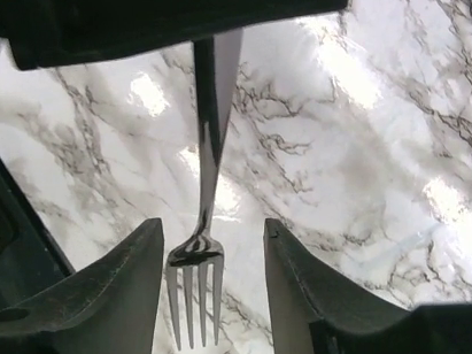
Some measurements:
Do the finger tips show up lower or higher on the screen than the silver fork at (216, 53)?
lower
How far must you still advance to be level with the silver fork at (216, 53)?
about 2.7 centimeters
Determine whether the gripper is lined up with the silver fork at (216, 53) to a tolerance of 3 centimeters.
no
